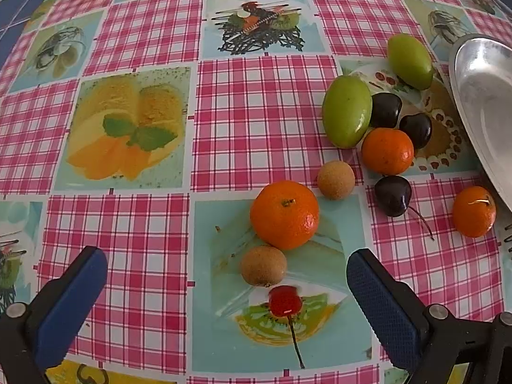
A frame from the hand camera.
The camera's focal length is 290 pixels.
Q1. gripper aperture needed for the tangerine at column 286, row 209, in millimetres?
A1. 39 mm

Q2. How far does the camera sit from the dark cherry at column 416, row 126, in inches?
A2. 7.1 in

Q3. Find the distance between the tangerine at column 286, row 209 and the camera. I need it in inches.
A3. 6.0 in

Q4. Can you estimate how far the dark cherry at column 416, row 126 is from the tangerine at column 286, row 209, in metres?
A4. 0.124 m

